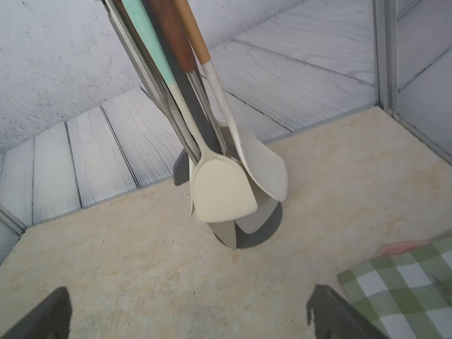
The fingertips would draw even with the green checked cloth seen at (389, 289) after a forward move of 0.124 m.
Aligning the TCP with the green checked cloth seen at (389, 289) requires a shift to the right.
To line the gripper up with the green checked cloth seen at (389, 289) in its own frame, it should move 0.223 m right and 0.170 m down.
